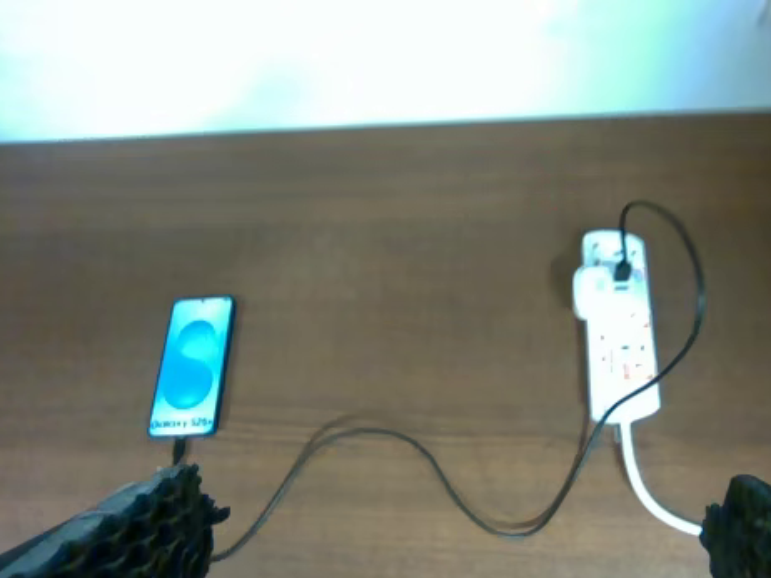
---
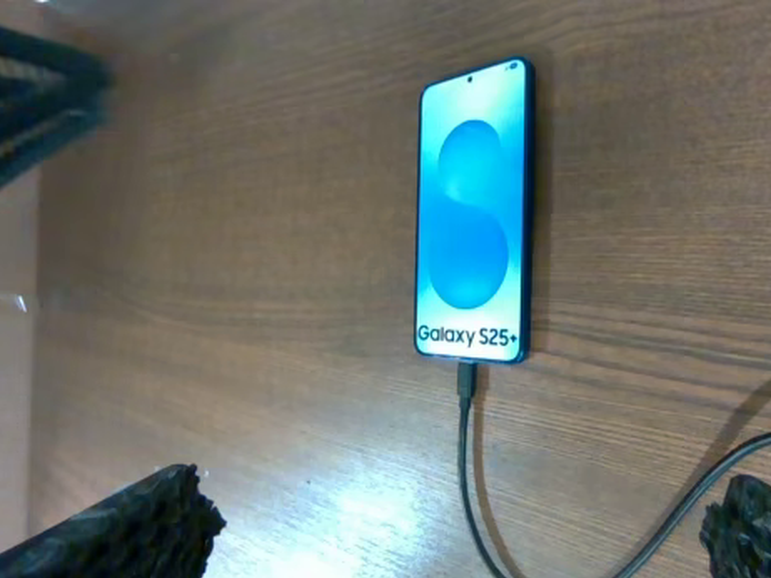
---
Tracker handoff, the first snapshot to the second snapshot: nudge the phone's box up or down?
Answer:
up
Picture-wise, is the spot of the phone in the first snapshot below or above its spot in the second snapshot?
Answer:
below
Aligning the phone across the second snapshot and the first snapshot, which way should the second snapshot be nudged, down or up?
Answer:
down
